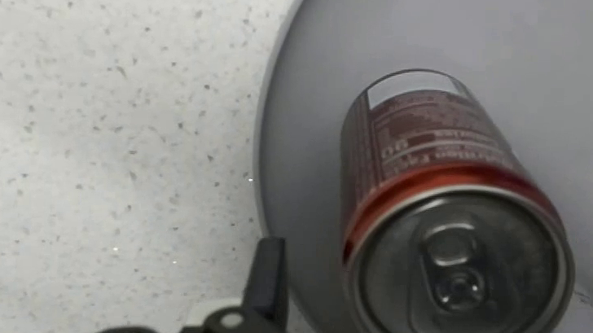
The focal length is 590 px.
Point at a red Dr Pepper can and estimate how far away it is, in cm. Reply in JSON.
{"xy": [457, 252], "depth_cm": 14.1}
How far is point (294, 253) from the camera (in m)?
0.249
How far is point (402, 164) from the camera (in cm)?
14.9
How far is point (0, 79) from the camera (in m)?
0.224
